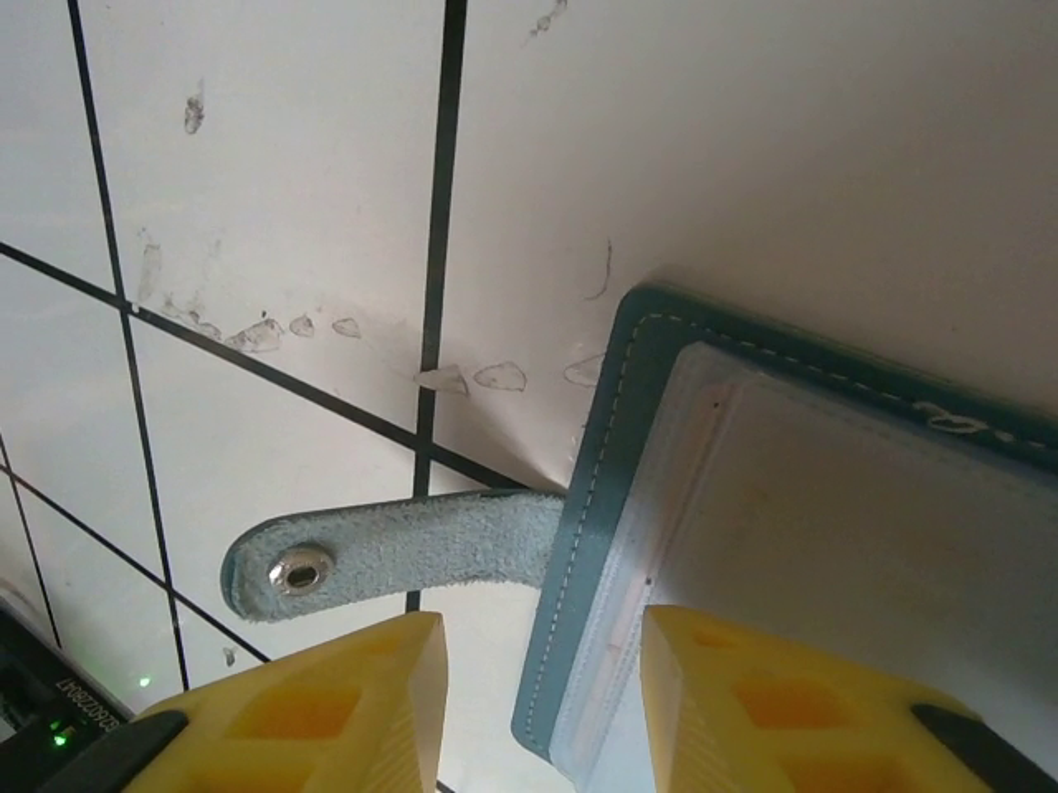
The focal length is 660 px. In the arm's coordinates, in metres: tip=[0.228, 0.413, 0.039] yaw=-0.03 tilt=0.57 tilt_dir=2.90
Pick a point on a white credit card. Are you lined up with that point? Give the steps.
White credit card: pixel (862, 514)
Where the gripper would land: (603, 575)
Offset right in the image ≈ 0.035 m
Offset up in the image ≈ 0.022 m
Image right, in the arm's axes = (cos(yaw), sin(yaw)) = (cos(-0.03), sin(-0.03)) = (1.000, -0.030)
Image up, in the arm's axes = (-sin(yaw), cos(yaw)) = (0.030, 1.000)
Move = offset right × image right + offset up × image up = 0.035 × (1.000, -0.030) + 0.022 × (0.030, 1.000) = (0.036, 0.021) m
Goal = tip + move = (0.228, 0.413) + (0.036, 0.021) = (0.264, 0.434) m
Length of the move = √(0.036² + 0.021²) = 0.042 m
Lined up (within 0.02 m)? 0.042 ≥ 0.02, so no
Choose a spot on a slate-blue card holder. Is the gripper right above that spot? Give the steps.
Slate-blue card holder: pixel (635, 433)
Where the gripper would land: (603, 575)
Offset right in the image ≈ 0.004 m
Offset up in the image ≈ 0.026 m
Image right, in the arm's axes = (cos(yaw), sin(yaw)) = (cos(-0.03), sin(-0.03)) = (1.000, -0.030)
Image up, in the arm's axes = (-sin(yaw), cos(yaw)) = (0.030, 1.000)
Move = offset right × image right + offset up × image up = 0.004 × (1.000, -0.030) + 0.026 × (0.030, 1.000) = (0.005, 0.026) m
Goal = tip + move = (0.228, 0.413) + (0.005, 0.026) = (0.233, 0.439) m
Length of the move = √(0.005² + 0.026²) = 0.026 m
Lined up (within 0.02 m)? 0.026 ≥ 0.02, so no
